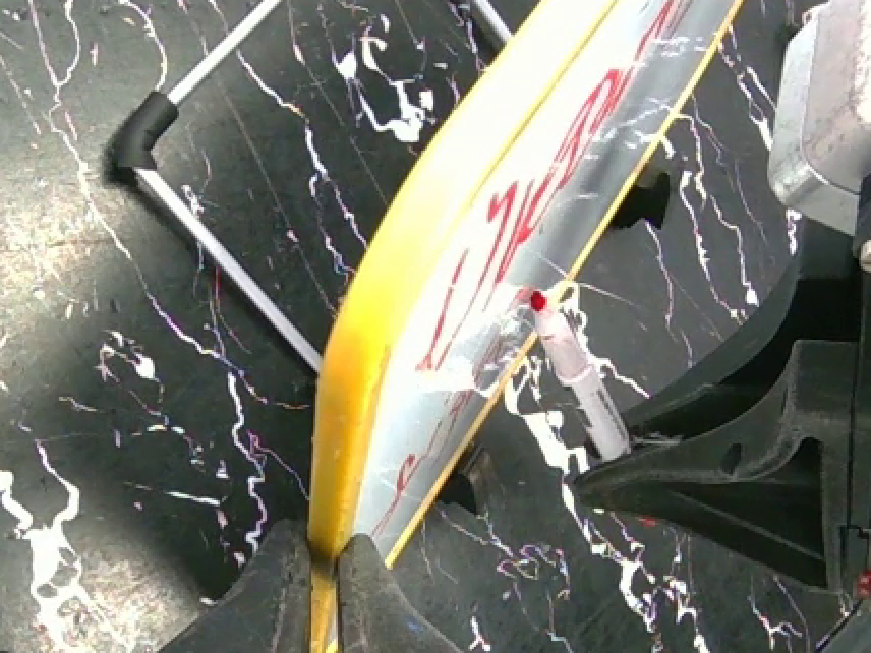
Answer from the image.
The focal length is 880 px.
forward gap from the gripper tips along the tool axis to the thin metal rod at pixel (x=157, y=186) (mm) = 154
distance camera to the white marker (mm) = 231
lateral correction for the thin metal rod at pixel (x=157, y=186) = left
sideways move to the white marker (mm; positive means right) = +64
